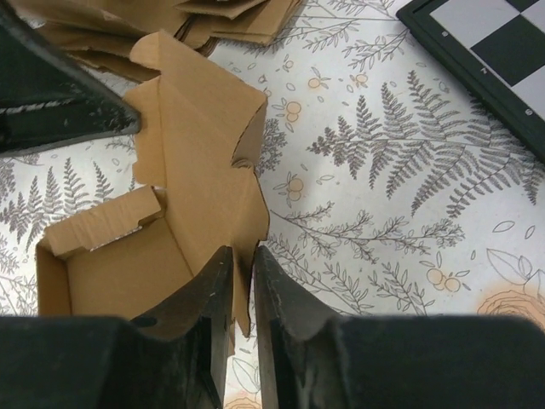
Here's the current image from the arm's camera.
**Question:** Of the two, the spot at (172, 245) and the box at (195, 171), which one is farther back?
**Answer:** the spot at (172, 245)

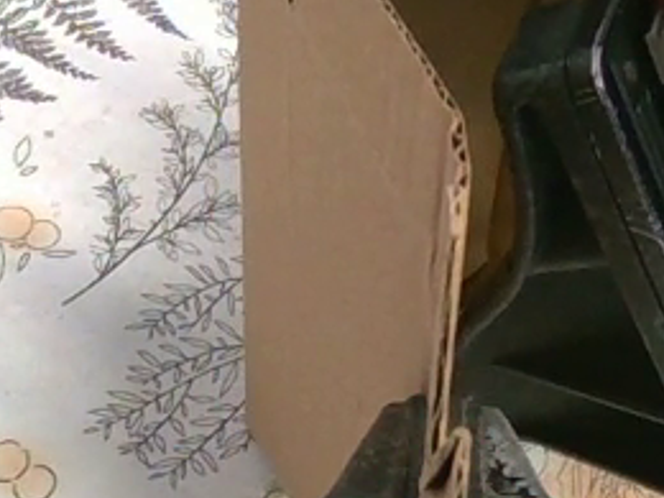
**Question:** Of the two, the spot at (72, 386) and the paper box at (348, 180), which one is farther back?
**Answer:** the spot at (72, 386)

